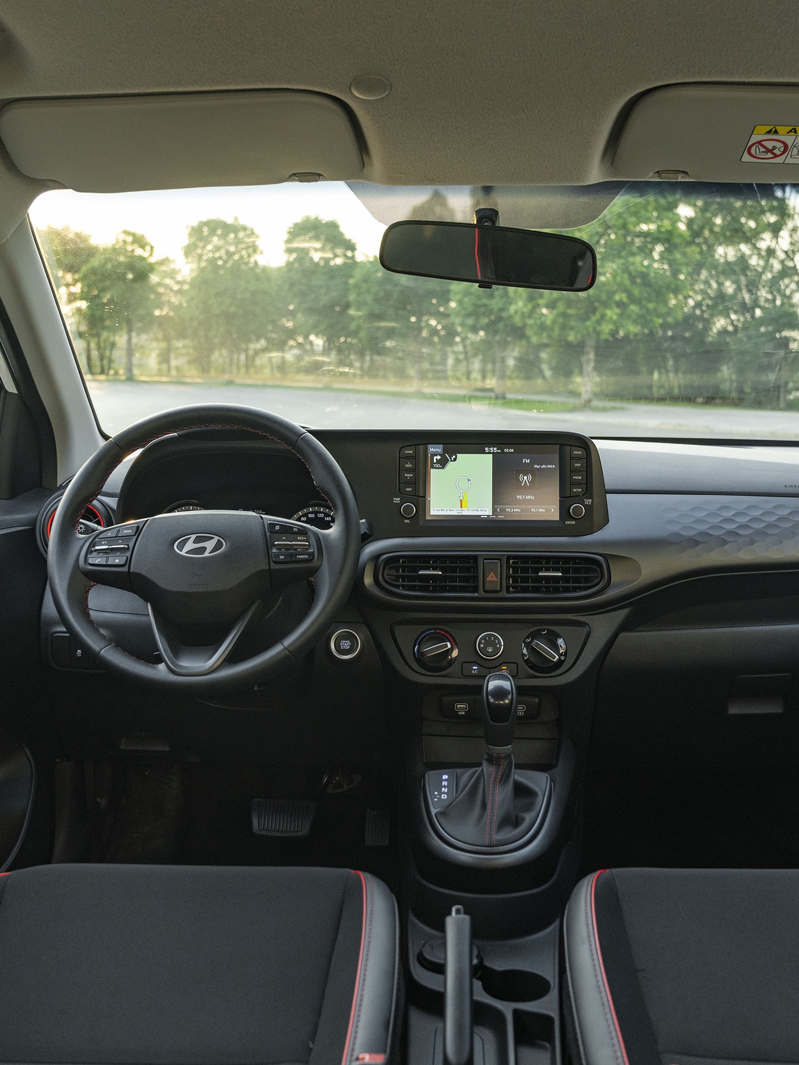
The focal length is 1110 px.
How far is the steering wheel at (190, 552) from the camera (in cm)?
134.0
